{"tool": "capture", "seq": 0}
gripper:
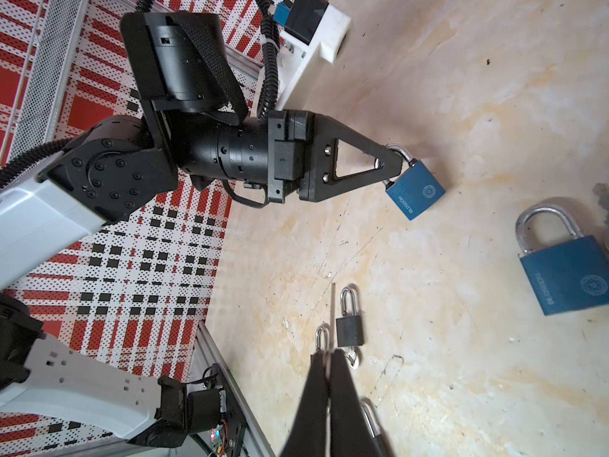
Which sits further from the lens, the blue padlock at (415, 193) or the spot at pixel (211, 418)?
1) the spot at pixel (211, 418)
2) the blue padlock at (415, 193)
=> 1
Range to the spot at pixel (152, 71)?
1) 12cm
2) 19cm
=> 2
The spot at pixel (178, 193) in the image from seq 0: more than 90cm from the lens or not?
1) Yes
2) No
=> 2
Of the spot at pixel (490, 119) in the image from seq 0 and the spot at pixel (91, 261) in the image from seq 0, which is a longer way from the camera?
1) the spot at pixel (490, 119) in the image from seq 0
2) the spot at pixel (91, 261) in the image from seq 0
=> 2
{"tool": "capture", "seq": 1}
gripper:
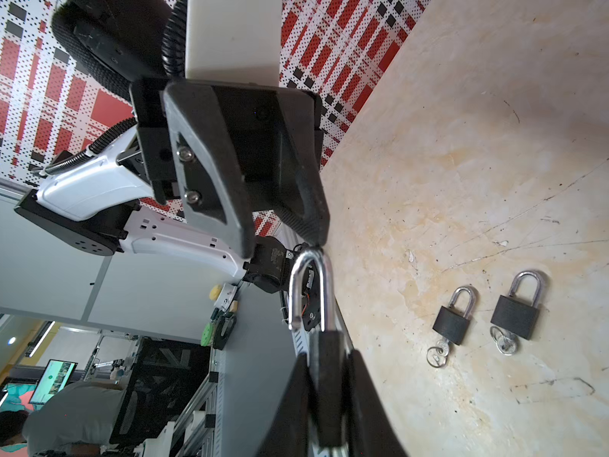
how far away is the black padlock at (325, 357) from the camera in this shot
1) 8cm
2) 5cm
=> 1
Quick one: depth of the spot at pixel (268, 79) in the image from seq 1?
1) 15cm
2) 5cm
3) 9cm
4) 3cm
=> 1
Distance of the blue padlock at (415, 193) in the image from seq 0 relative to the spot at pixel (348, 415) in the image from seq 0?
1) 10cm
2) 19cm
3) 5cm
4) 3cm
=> 2
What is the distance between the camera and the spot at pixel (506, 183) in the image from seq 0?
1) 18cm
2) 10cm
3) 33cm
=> 1
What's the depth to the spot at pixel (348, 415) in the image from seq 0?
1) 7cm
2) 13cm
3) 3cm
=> 1
